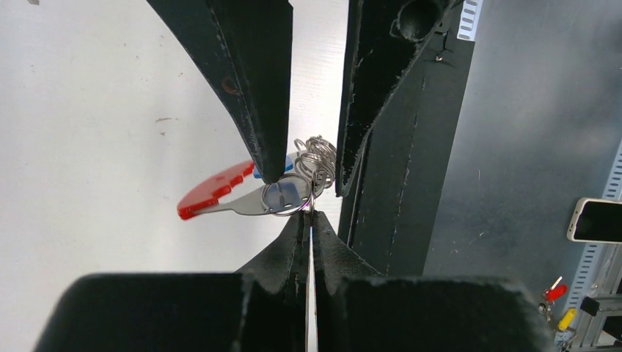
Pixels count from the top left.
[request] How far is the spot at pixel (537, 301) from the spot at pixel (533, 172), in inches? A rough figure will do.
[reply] 10 inches
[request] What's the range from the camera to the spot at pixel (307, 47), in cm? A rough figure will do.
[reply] 38 centimeters
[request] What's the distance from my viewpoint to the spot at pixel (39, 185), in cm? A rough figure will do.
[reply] 35 centimeters
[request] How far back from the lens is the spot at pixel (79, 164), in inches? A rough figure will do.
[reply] 14 inches
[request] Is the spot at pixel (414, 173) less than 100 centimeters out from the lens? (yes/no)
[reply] yes
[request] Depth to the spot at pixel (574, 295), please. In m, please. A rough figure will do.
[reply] 0.61 meters
